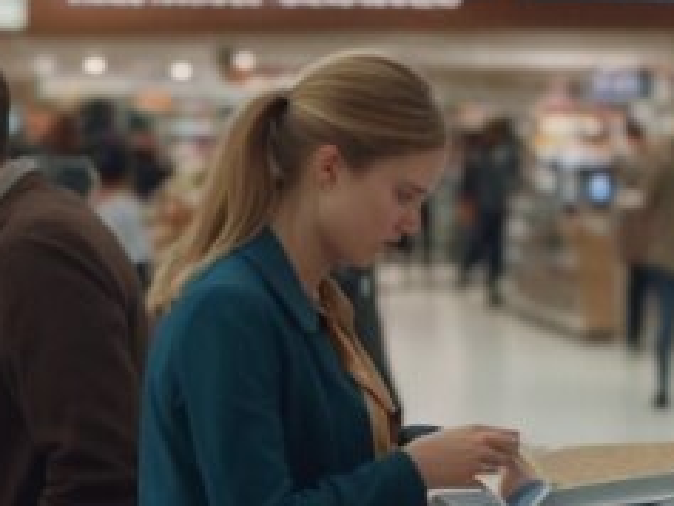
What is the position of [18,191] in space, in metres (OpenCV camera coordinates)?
(-0.41, -0.08, 3.39)

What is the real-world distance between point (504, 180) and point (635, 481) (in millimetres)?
20853

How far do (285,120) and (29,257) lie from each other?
19.9 inches

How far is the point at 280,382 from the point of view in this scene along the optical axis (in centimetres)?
279

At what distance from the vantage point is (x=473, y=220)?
25106 mm

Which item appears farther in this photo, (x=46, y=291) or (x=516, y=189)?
(x=516, y=189)

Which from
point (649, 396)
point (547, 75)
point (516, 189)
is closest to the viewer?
point (649, 396)

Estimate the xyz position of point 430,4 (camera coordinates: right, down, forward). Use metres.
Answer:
(0.47, -1.24, 13.03)

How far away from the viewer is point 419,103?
282 cm

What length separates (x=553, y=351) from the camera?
58.7ft

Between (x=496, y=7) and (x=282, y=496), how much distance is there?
34.5 ft

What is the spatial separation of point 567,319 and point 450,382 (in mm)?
4469

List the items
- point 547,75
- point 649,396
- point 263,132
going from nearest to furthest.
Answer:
1. point 263,132
2. point 649,396
3. point 547,75

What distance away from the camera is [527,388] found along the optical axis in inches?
590

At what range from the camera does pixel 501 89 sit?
3576 cm

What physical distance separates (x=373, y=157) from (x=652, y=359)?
48.2ft

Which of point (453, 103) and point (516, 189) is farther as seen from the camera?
point (453, 103)

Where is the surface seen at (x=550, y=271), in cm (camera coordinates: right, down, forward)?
(168, 15, 2058)

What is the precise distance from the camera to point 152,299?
9.76 feet

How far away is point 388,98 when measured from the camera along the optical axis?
110 inches

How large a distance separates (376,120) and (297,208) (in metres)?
0.15

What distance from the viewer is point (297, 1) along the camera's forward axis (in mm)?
13082

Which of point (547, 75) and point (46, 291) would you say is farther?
point (547, 75)
